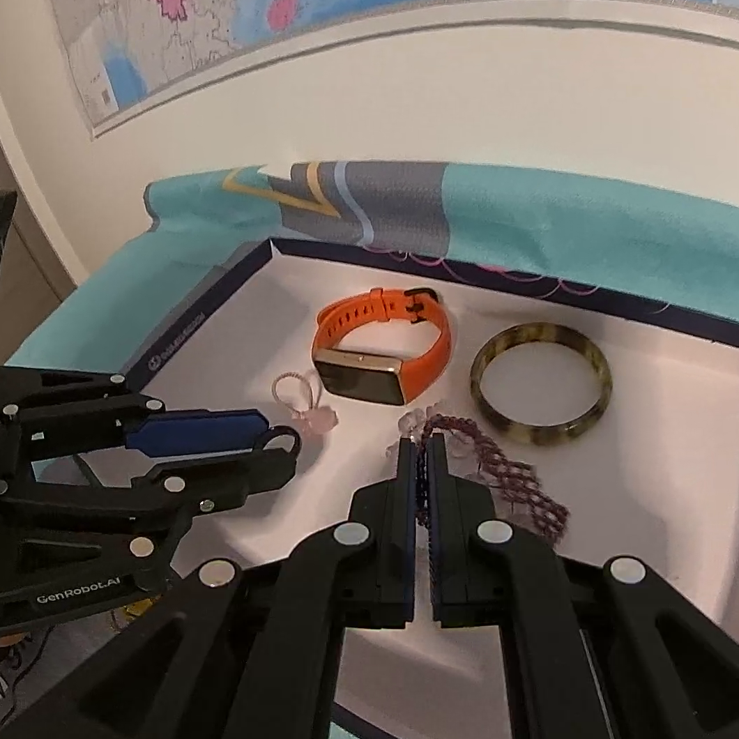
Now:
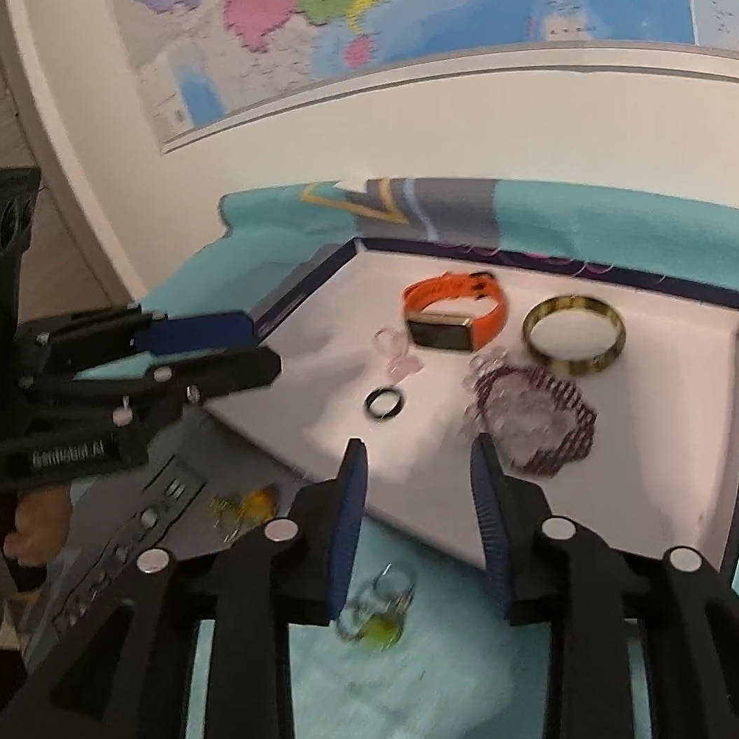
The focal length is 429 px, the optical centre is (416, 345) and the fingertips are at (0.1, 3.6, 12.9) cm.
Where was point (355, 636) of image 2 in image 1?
out of view
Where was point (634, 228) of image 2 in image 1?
[622, 230]
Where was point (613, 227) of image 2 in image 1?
[595, 228]
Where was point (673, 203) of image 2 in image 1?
[671, 200]
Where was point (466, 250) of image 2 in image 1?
[401, 258]
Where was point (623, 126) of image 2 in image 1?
[612, 99]
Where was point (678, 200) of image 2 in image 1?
[678, 196]
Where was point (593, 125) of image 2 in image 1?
[573, 96]
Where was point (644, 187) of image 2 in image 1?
[635, 178]
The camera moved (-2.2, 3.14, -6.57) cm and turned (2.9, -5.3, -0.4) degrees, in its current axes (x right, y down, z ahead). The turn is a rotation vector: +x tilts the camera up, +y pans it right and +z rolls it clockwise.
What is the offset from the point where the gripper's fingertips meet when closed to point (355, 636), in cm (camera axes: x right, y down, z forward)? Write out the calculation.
Match in image 1: out of view, so can't triangulate
Estimated depth ≈ 14.8 cm
Right of the camera ≈ -2.5 cm
Down from the camera ≈ 12.2 cm
From the fingertips = (right, down, depth) - fingertips = (-2.5, 12.2, 14.8) - (0.1, 3.6, 12.9) = (-2.6, 8.6, 1.9) cm
If I closed now, would that point be between the fingertips? no
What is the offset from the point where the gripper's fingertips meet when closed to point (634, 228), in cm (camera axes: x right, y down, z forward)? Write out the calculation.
Match in image 1: (622, 230)
Lens distortion: too large to triangulate
Estimated depth ≈ 27.5 cm
Right of the camera ≈ 15.9 cm
Down from the camera ≈ -8.5 cm
From the fingertips = (right, down, depth) - fingertips = (15.9, -8.5, 27.5) - (0.1, 3.6, 12.9) = (15.8, -12.1, 14.6) cm
If I closed now, would that point be between the fingertips? no
